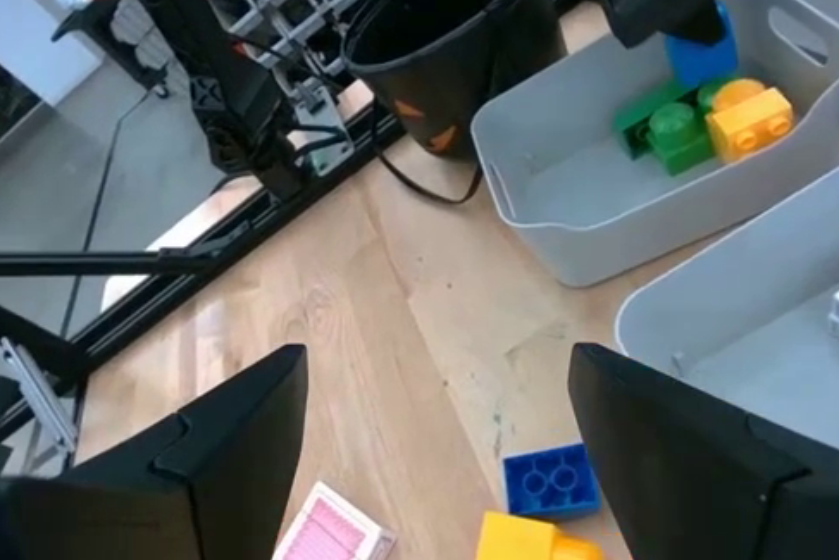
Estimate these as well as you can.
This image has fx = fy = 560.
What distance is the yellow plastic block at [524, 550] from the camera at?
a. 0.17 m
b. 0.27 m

b.

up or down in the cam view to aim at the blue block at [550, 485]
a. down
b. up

a.

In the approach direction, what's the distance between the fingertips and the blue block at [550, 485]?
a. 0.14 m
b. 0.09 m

a.

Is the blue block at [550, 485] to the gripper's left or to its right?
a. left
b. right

b.

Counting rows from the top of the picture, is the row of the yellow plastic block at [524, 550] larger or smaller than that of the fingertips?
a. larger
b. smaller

a.

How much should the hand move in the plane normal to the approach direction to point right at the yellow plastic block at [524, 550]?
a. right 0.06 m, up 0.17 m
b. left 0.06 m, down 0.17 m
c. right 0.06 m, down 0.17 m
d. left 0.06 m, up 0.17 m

c.

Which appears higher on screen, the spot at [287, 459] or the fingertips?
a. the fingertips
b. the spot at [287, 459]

a.

